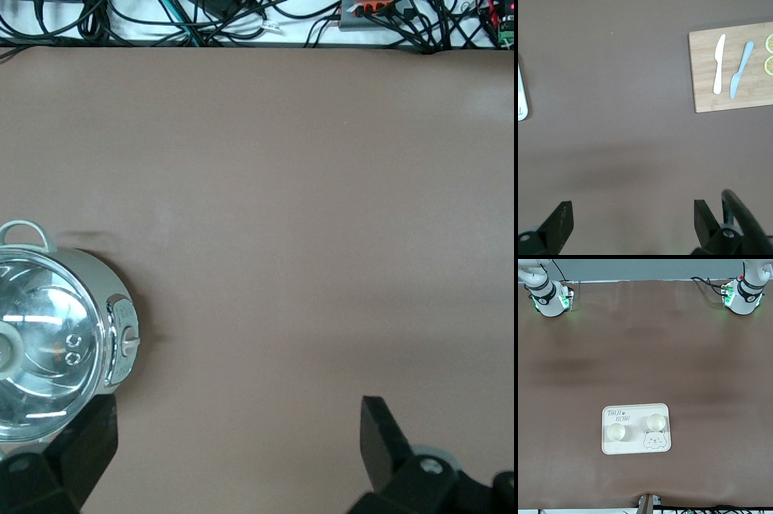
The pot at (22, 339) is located 43 cm from the end effector's fingertips.
